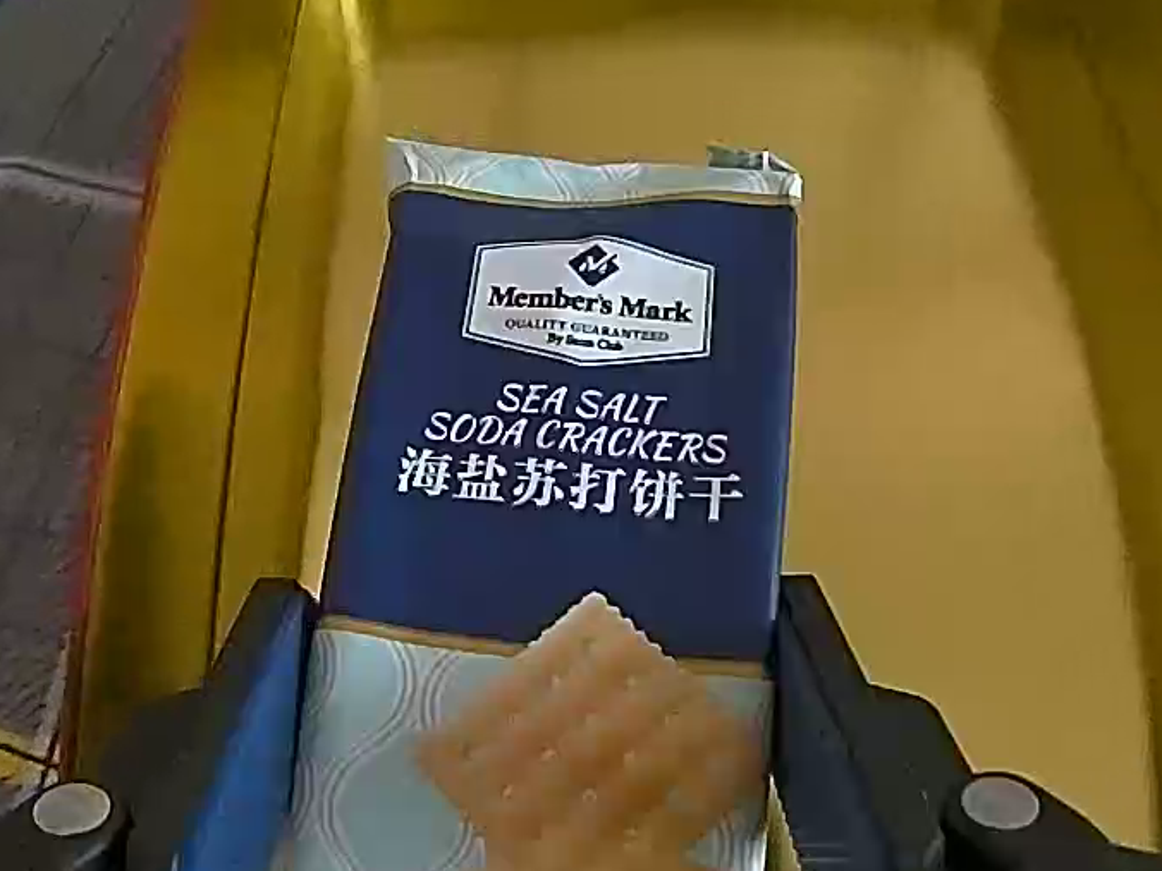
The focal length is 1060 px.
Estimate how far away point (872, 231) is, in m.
0.19
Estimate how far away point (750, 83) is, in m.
0.21
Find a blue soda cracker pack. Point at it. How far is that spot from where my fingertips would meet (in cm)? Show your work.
Where the fingertips would meet: pixel (535, 607), depth ≈ 13.1 cm
Blue soda cracker pack: pixel (518, 864), depth ≈ 9.7 cm
Ahead = object depth - fingertip depth = 9.7 - 13.1 = -3.4 cm
Right of the fingertips ≈ -0.2 cm
Down from the fingertips ≈ 1.9 cm
Straight-line distance = √(ahead² + right² + down²) = √((-3.4)² + (-0.2)² + 1.9²) = 3.9 cm
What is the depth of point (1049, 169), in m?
0.20
